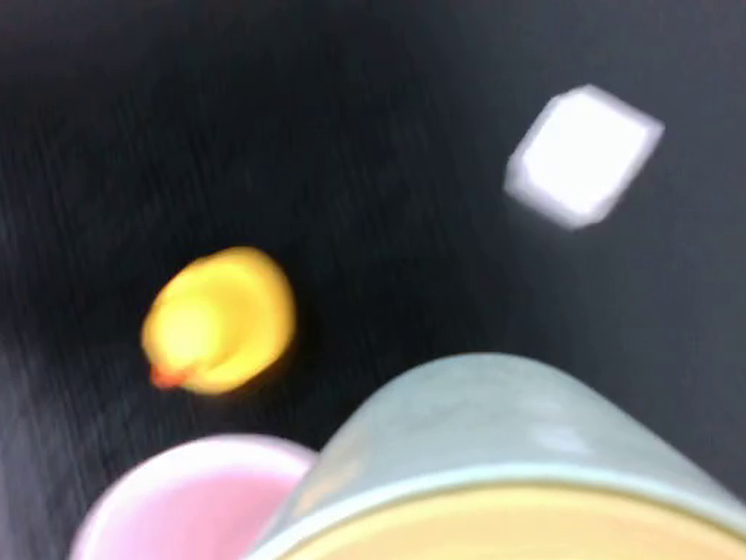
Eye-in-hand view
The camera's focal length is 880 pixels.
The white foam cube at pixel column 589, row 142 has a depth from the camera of three hundred eighty-four millimetres.
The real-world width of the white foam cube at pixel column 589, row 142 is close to forty-eight millimetres.
